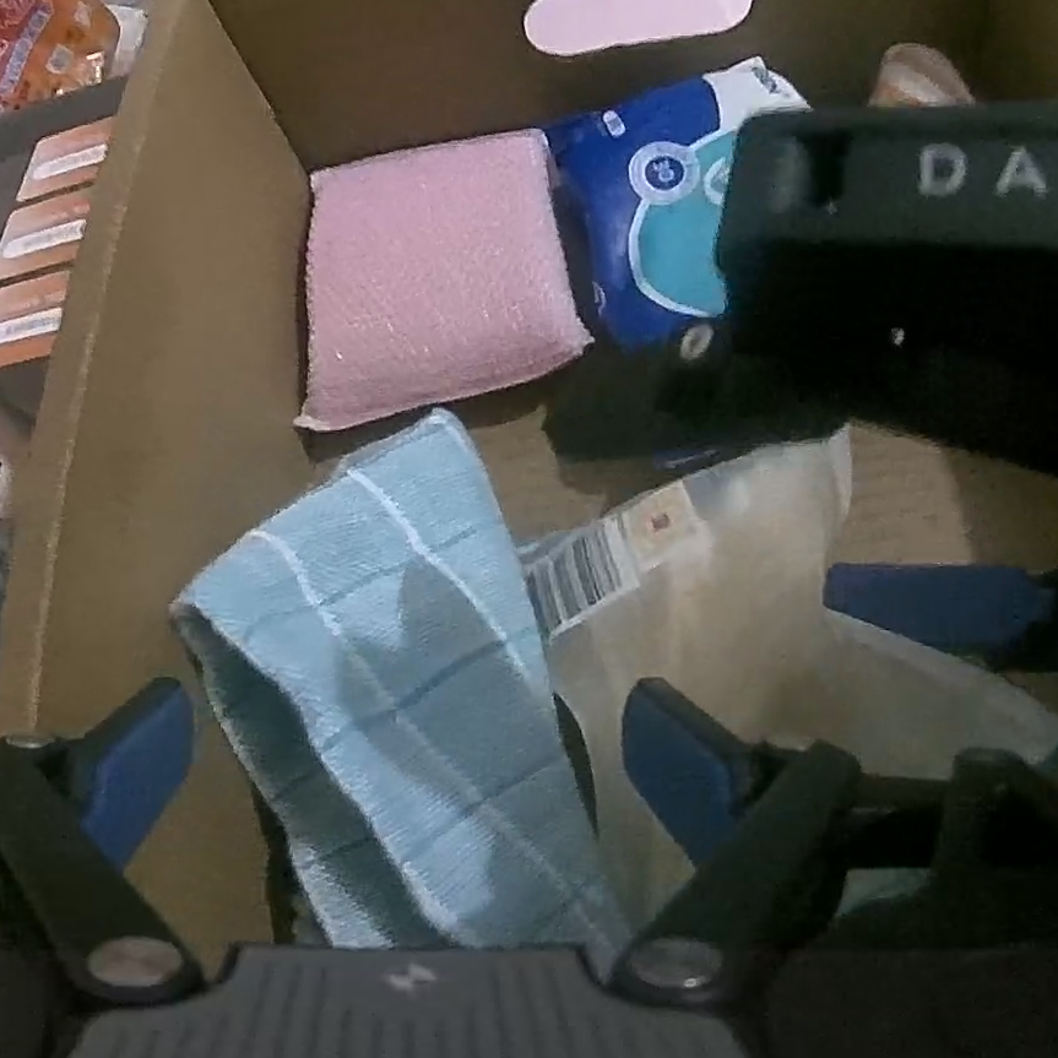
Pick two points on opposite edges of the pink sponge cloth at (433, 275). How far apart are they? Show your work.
Real span ≈ 8.2 cm
Edge pixels: (308, 304), (560, 247)
Span in the image = sqrt((560 - 308)^2 + (304 - 247)^2) = 258 px
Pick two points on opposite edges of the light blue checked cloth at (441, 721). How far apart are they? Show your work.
Real span ≈ 6.7 cm
Edge pixels: (265, 797), (548, 676)
Span in the image = sqrt((548 - 265)^2 + (797 - 676)^2) = 308 px
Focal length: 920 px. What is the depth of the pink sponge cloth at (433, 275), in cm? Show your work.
Distance from the camera = focal length * real span / span in the image = 920 * 8.2 / 258 = 29.2 cm
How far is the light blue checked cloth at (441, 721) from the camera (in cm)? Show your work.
Distance from the camera = focal length * real span / span in the image = 920 * 6.7 / 308 = 20.0 cm
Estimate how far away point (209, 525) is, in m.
0.213
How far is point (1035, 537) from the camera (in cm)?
21.3
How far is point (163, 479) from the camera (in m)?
0.197
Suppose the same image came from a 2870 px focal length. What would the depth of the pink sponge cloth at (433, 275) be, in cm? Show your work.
Distance from the camera = focal length * real span / span in the image = 2870 * 8.2 / 258 = 91.2 cm
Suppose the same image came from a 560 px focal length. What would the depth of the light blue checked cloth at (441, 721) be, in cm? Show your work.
Distance from the camera = focal length * real span / span in the image = 560 * 6.7 / 308 = 12.2 cm
